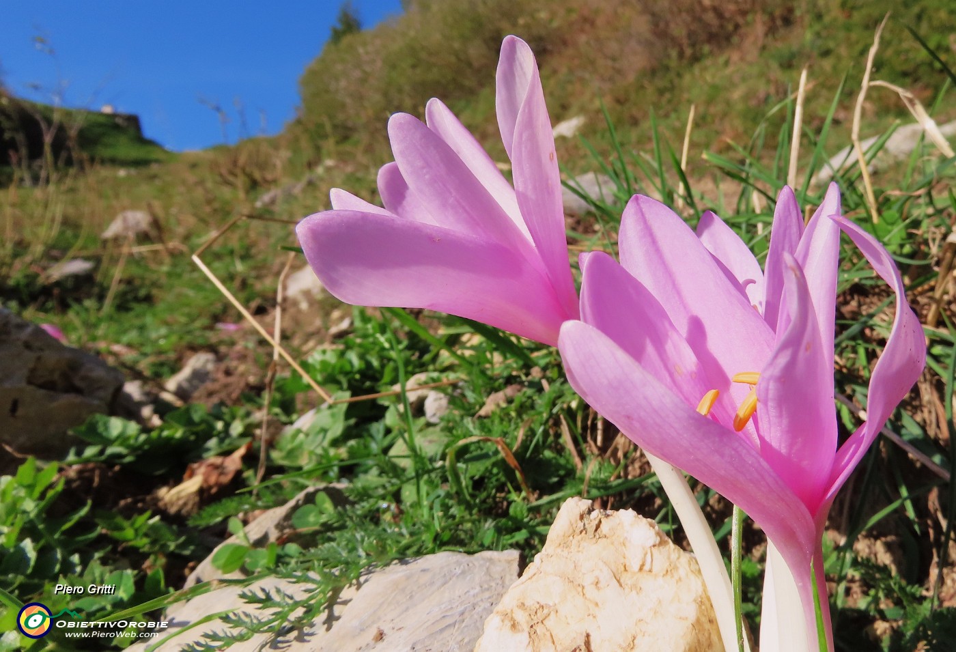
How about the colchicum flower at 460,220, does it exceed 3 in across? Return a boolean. False
